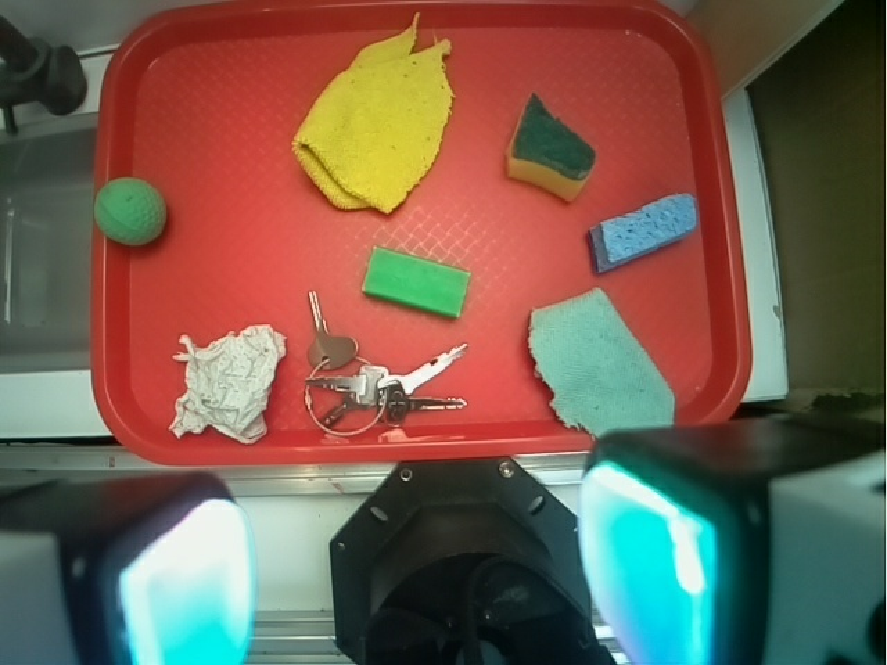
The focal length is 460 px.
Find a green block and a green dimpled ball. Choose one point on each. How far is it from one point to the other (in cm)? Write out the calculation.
Green block: at (398, 277), depth ≈ 27.7 cm
Green dimpled ball: at (130, 208), depth ≈ 25.9 cm
Difference in the image plane ≈ 16.2 cm
Depth difference = 27.7 - 25.9 = 1.8 cm
Straight-line distance = √(difference in the image plane² + depth difference²) = √(16.2² + 1.8²) = 16.3 cm
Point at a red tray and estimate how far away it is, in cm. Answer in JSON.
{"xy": [211, 90], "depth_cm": 29.2}
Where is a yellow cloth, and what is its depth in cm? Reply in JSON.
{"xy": [367, 139], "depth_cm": 28.8}
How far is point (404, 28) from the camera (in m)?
0.299
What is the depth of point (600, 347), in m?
0.270
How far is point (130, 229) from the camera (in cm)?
26.3
